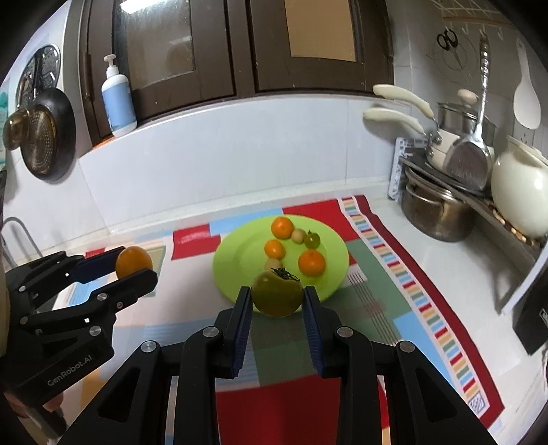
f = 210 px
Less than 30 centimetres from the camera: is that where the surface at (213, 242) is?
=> No.
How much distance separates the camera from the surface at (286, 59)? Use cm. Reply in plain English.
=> The estimated depth of the surface at (286, 59) from the camera is 32.3 centimetres.
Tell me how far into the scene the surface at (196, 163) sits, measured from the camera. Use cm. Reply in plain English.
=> The surface at (196, 163) is at a depth of 36.6 centimetres.
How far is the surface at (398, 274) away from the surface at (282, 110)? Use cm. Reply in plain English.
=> The distance of the surface at (398, 274) from the surface at (282, 110) is about 35.1 centimetres.
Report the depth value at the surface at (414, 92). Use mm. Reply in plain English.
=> In camera coordinates, the surface at (414, 92) has a depth of 335 millimetres.
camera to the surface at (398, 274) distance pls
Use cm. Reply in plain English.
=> Along the camera's viewing axis, the surface at (398, 274) is 30.0 centimetres out.
